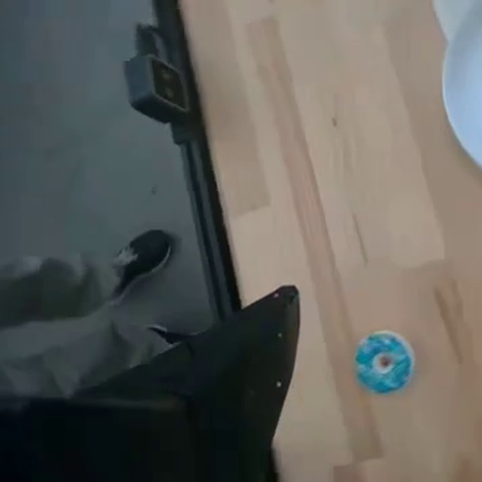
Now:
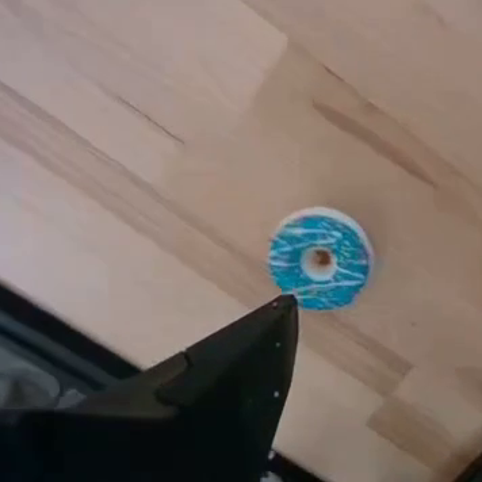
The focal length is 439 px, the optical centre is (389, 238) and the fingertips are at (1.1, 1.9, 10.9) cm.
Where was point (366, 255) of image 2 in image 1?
[408, 376]
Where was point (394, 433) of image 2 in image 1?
out of view
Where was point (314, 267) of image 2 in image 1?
[379, 363]
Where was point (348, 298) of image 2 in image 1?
[382, 390]
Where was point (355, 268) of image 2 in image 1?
[398, 378]
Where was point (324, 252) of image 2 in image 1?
[389, 359]
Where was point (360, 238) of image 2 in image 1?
[411, 367]
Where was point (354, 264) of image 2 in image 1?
[399, 376]
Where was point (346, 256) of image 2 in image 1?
[399, 369]
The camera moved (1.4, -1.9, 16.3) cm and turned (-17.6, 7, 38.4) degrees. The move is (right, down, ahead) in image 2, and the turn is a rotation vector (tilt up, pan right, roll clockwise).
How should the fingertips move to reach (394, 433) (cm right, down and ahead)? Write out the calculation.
Same point in image 1: out of view, so can't triangulate
Depth: about 24.7 cm
Right of the camera = (x - centre x) * depth / focal length = (394 - 389) * 24.7 / 439 = 0.3 cm
Down from the camera = (y - centre y) * depth / focal length = (433 - 238) * 24.7 / 439 = 11.0 cm
Offset = (right, down, depth) - fingertips = (0.3, 11.0, 24.7) - (1.1, 1.9, 10.9) = (-0.8, 9.1, 13.8) cm
Between the fingers? no
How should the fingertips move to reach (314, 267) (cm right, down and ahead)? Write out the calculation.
Same point in image 1: (379, 363)
Lens distortion: small
With the camera's turn undone = (379, 363) rotated by (17.6, -7, -38.4) degrees = (364, 232)
Disparity in x = 364 - 314 = 50 px
Pixels from centre = 364 - 389 = -25 px
Depth = (focal length * move right - pixels from centre * move ahead) / disparity = (439 * 1.4 - (-25) * 16.3) / 50 = (614.6 - (-407.5)) / 50 = 1022.1 / 50 = 20.4 cm
Right of the camera = (x - centre x) * depth / focal length = (314 - 389) * 20.4 / 439 = -3.5 cm
Down from the camera = (y - centre y) * depth / focal length = (267 - 238) * 20.4 / 439 = 1.3 cm
Offset = (right, down, depth) - fingertips = (-3.5, 1.3, 20.4) - (1.1, 1.9, 10.9) = (-4.6, -0.6, 9.5) cm
Between the fingers? no
